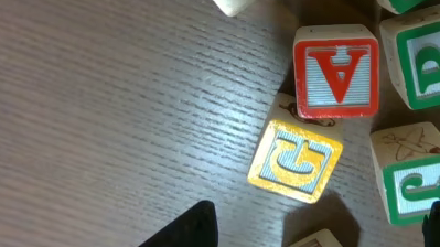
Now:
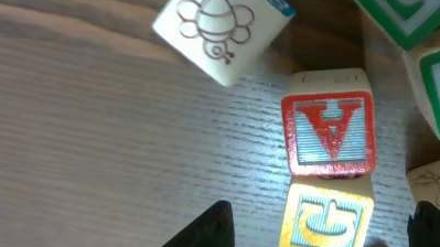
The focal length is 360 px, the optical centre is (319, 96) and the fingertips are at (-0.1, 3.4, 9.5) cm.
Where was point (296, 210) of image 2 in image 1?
[270, 144]
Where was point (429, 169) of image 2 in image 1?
[392, 132]
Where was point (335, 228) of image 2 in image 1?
[303, 167]
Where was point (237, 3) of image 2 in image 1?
out of view
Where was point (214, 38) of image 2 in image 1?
out of view
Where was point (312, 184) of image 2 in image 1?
[290, 124]
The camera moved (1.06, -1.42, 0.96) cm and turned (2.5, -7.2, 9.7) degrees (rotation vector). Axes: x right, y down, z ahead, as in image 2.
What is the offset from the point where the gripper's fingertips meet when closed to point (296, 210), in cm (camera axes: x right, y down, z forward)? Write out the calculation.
In image 1: (270, 144)
Lens distortion: small
Corrected for the turn = (270, 144) rotated by (-2.5, 7.2, -9.7) degrees = (325, 163)
Parallax in y = 163 - 210 = -47 px
Pixels from centre = 163 - 96 = 67 px
Depth = (focal length · move down - pixels from centre · move ahead) / parallax = (360 · (-1.42) - 67 · 0.96) / (-47) = (-511.2 - 64.32) / (-47) = -575.52 / (-47) = 12.2 cm
Right of the camera = (x - centre x) · depth / focal length = (296 - 319) · 12.2 / 360 = -0.8 cm
Down from the camera = (y - centre y) · depth / focal length = (210 - 96) · 12.2 / 360 = 3.9 cm
From the fingertips = (right, down, depth) - fingertips = (-0.8, 3.9, 12.2) - (-0.1, 3.4, 9.5) = (-0.7, 0.5, 2.7) cm
Is that point where the fingertips would close? no
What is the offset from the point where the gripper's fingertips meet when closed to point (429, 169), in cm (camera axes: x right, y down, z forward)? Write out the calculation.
In image 1: (392, 132)
Lens distortion: small
Corrected for the turn = (392, 132) rotated by (-2.5, 7.2, -9.7) degrees = (448, 132)
Parallax in y = 132 - 169 = -37 px
Pixels from centre = 132 - 96 = 36 px
Depth = (focal length · move down - pixels from centre · move ahead) / parallax = (360 · (-1.42) - 36 · 0.96) / (-37) = (-511.2 - 34.56) / (-37) = -545.76 / (-37) = 14.8 cm
Right of the camera = (x - centre x) · depth / focal length = (429 - 319) · 14.8 / 360 = 4.5 cm
Down from the camera = (y - centre y) · depth / focal length = (169 - 96) · 14.8 / 360 = 3.0 cm
From the fingertips = (right, down, depth) - fingertips = (4.5, 3.0, 14.8) - (-0.1, 3.4, 9.5) = (4.6, -0.4, 5.3) cm
Is that point where the fingertips would close? no
